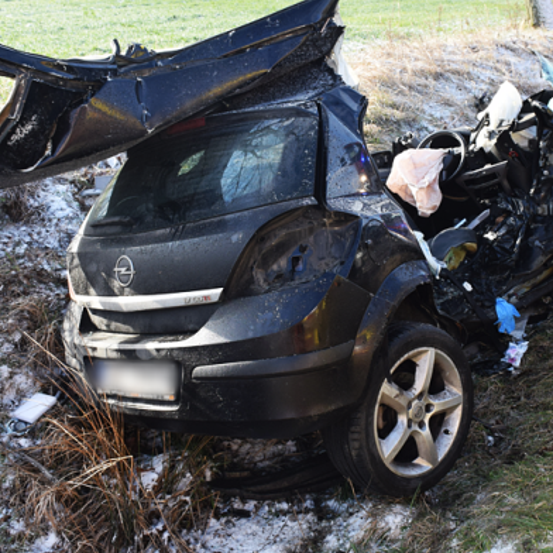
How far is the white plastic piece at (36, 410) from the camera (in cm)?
343.6
